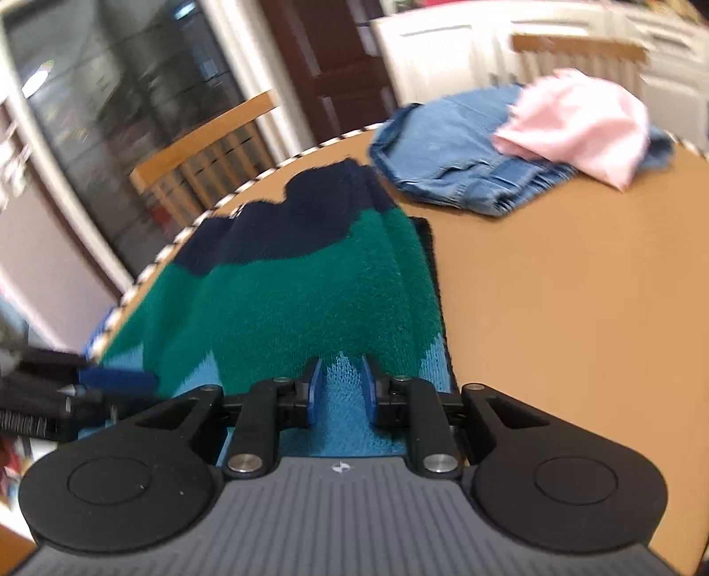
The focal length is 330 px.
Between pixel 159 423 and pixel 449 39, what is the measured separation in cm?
142.1

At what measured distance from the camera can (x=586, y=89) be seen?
29.4cm

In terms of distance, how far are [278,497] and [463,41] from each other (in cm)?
140.8

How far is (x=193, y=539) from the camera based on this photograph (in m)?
0.036

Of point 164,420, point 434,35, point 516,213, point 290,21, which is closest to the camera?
point 164,420

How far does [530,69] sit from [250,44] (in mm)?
1889

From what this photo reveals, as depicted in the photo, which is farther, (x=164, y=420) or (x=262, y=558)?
(x=164, y=420)

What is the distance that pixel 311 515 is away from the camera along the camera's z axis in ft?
0.150

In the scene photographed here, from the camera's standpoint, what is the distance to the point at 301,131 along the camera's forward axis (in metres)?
2.272

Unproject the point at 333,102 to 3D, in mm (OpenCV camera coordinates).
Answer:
(-112, -1352, 2041)

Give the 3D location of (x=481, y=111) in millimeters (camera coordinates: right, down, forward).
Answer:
(201, -280, 420)

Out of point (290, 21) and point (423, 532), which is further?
point (290, 21)

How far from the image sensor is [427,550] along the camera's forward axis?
0.123 feet

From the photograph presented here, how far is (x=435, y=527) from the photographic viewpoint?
1.66 inches

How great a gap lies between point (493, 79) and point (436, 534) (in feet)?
4.570

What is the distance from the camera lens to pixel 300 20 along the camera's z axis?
163.2 cm

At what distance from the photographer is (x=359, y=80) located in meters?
1.825
